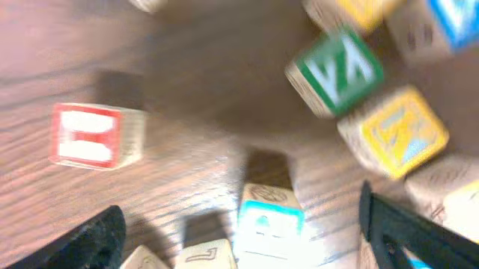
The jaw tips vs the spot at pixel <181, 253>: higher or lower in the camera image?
higher
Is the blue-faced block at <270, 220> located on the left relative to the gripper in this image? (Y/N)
N
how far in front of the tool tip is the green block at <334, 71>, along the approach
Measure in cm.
4.0
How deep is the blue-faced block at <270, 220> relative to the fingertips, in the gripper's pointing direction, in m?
0.017
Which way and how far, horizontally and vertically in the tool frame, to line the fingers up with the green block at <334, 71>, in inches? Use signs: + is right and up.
[+1.7, +2.0]
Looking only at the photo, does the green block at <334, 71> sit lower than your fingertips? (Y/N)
N
